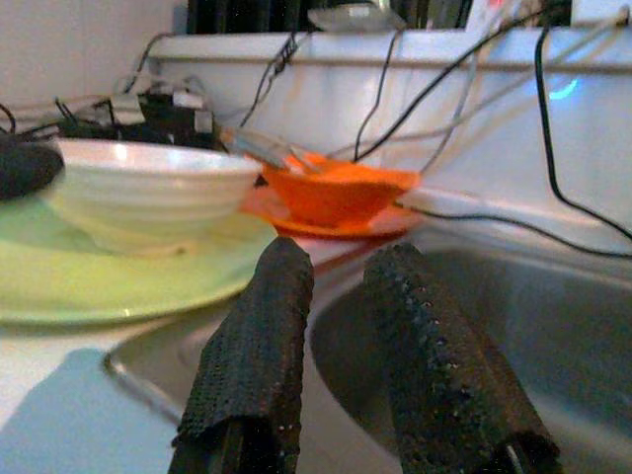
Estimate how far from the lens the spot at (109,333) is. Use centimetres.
18.0
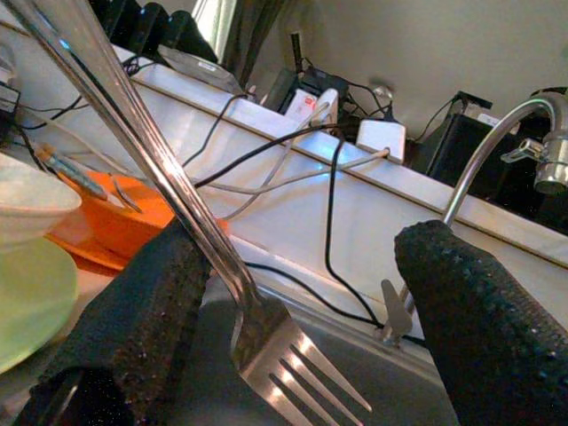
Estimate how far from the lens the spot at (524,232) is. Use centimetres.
49.3
